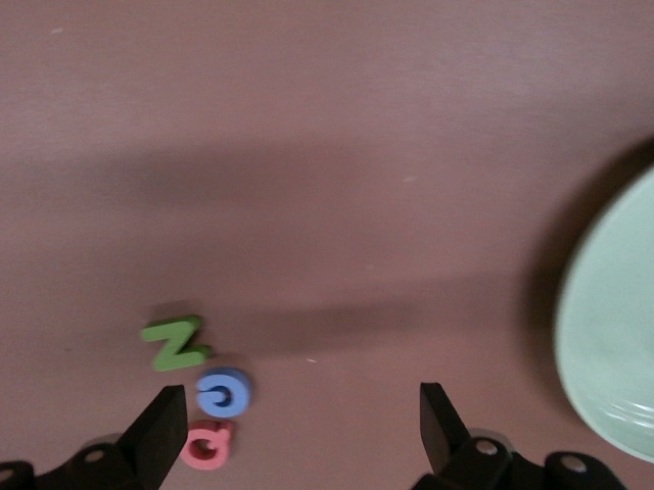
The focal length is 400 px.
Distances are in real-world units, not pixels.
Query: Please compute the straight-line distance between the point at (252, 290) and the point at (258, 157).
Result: 75 mm.
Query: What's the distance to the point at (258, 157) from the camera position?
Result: 205 mm.
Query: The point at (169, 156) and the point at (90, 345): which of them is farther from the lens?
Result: The point at (90, 345).
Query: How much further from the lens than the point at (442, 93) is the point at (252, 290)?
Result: 32 mm.
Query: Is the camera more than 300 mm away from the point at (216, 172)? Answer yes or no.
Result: No.
